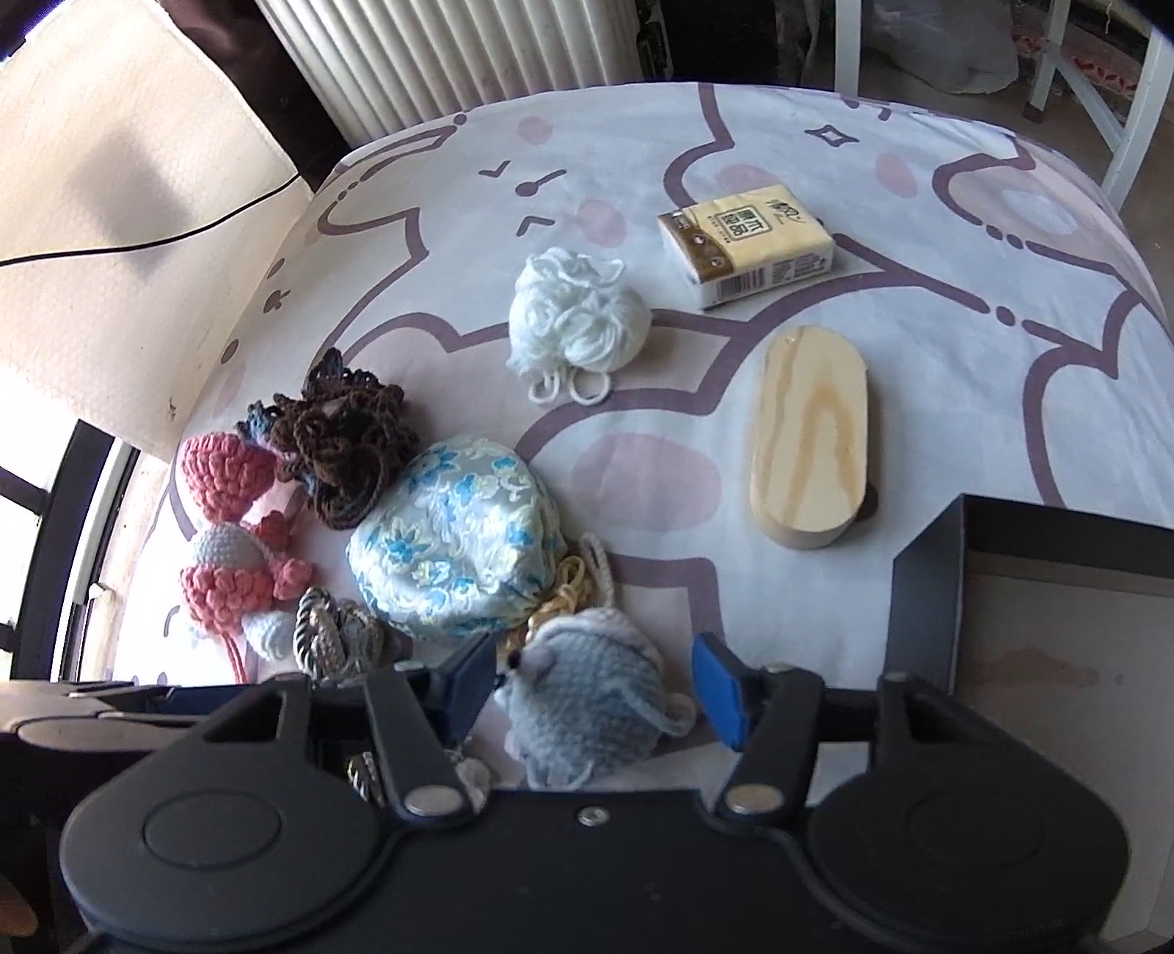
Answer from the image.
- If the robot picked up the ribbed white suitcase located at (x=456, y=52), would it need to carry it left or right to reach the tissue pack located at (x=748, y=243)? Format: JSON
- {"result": "right"}
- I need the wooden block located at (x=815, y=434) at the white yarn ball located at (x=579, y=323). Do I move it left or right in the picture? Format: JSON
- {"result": "left"}
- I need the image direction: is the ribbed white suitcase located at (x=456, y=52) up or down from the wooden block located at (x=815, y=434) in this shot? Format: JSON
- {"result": "up"}
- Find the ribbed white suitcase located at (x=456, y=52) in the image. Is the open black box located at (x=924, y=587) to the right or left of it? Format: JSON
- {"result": "right"}
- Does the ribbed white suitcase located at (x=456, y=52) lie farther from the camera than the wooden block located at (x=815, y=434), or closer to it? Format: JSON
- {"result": "farther"}
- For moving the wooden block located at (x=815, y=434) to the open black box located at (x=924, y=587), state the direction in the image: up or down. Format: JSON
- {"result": "down"}
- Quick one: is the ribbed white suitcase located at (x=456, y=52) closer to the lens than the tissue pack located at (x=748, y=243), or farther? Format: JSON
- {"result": "farther"}
